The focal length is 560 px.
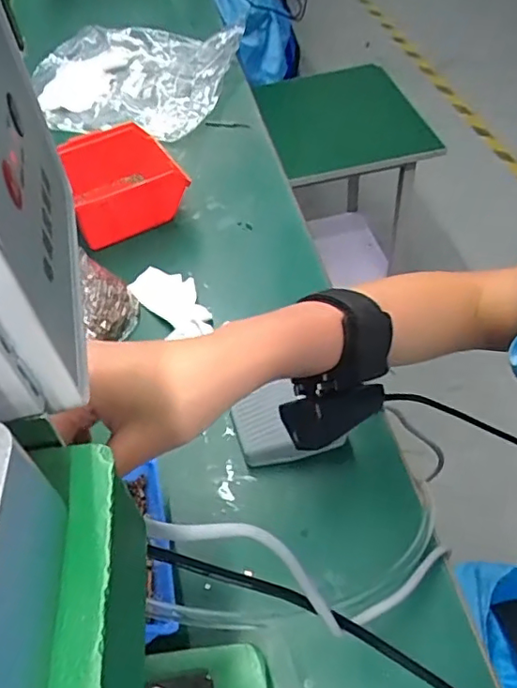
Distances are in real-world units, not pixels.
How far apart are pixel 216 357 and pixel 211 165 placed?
1.521ft

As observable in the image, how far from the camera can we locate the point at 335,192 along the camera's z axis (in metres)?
1.579

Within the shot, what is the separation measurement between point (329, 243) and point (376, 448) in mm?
1094

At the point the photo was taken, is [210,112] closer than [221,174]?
No

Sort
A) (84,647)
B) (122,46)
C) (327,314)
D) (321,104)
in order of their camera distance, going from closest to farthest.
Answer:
(84,647) < (327,314) < (122,46) < (321,104)

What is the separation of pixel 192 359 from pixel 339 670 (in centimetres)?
22.1

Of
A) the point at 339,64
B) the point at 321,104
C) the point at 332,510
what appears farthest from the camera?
the point at 339,64

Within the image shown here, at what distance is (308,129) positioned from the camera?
4.212ft

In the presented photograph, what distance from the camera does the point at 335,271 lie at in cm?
149.8

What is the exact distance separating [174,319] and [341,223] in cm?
104.9

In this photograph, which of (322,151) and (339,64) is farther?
(339,64)

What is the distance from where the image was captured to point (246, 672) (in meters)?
0.316

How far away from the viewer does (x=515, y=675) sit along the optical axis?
1.295ft

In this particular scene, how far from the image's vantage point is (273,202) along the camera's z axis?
61.3 cm

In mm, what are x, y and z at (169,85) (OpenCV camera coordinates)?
(-135, -391, 844)

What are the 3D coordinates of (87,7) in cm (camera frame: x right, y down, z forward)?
(-38.8, -76.2, 125.9)

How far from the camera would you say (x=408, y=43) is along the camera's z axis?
7.083ft

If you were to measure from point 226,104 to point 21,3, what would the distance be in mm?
896

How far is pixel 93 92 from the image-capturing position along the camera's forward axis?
854 millimetres

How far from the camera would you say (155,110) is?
802mm

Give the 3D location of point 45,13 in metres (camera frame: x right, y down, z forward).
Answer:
(-0.498, -0.772, 1.296)

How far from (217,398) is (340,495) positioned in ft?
0.654
